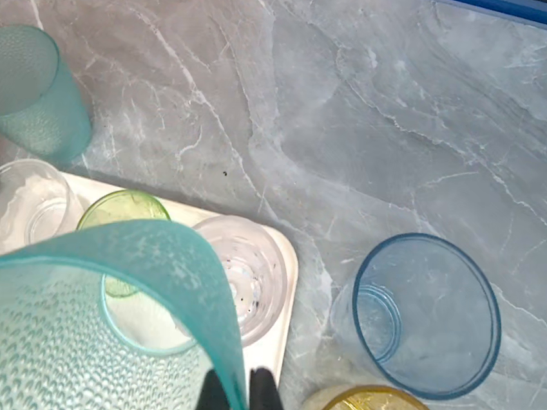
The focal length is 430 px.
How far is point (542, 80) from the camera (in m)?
0.472
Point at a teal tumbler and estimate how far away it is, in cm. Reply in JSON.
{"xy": [15, 84], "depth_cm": 33.5}
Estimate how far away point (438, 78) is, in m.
0.471
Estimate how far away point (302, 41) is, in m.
0.488
